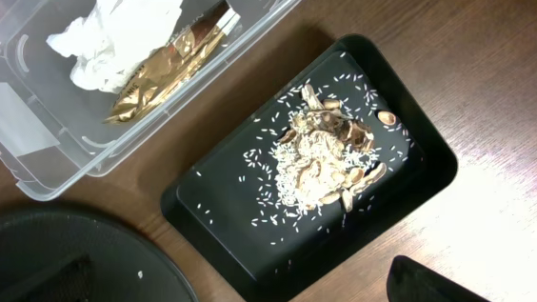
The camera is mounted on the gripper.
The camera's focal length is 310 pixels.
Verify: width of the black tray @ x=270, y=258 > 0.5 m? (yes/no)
no

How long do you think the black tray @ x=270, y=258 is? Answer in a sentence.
Along its longest axis, the black tray @ x=270, y=258 measures 0.282 m.

